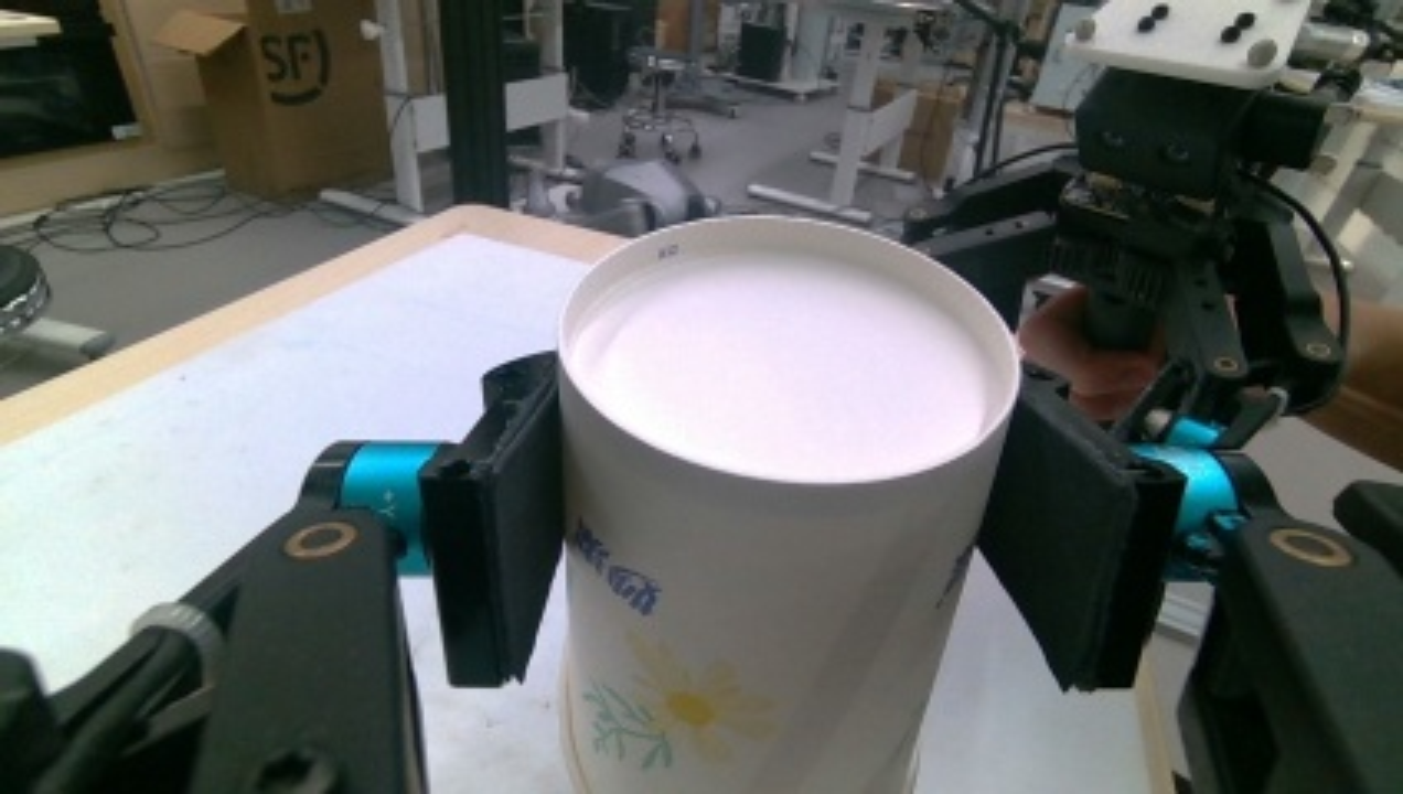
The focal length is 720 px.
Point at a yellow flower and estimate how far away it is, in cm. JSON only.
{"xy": [699, 706], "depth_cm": 8.8}
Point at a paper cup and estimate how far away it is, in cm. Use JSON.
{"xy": [792, 362], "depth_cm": 8.8}
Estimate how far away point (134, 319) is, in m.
1.635
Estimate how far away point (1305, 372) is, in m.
0.181
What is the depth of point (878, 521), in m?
0.074
